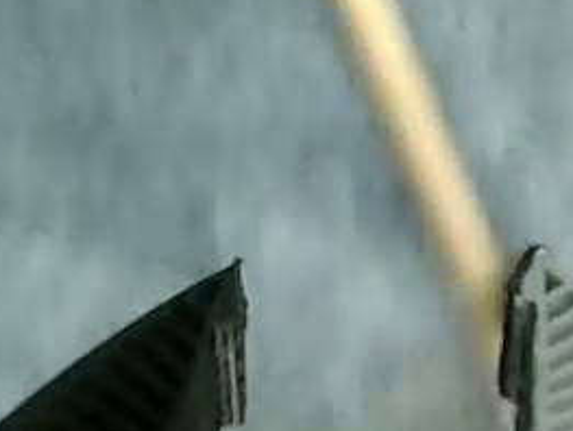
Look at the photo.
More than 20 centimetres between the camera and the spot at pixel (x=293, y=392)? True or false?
false
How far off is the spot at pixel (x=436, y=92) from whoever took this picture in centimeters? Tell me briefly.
The camera is 9.2 centimetres from the spot at pixel (x=436, y=92).
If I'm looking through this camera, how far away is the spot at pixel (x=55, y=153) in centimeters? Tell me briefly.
9.6 centimetres, roughly.
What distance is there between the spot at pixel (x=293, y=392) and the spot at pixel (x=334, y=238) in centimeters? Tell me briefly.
Looks like 2.1 centimetres.
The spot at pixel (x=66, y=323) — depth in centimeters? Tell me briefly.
The depth is 10.7 centimetres.
